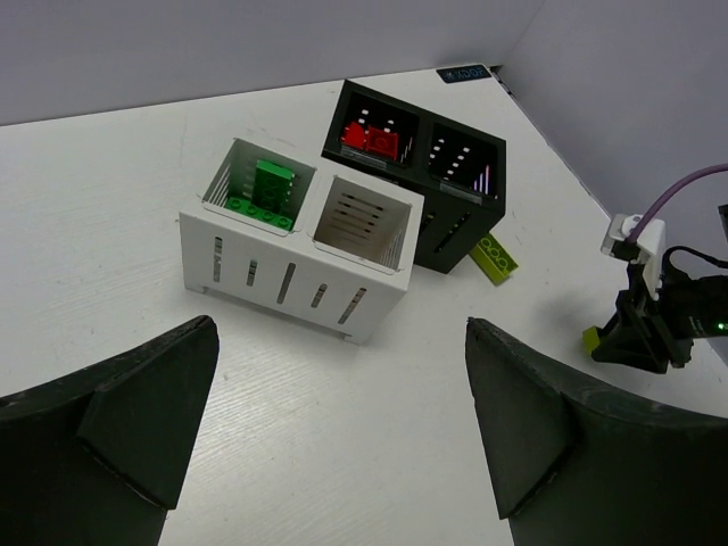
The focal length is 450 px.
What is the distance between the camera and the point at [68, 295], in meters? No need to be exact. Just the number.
0.41
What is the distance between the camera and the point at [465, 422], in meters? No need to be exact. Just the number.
0.46
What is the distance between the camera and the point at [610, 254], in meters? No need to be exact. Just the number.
0.43
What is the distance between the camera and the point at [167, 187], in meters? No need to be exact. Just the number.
0.49
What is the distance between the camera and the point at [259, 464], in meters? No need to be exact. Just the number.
0.39
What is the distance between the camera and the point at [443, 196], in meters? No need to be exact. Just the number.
0.43
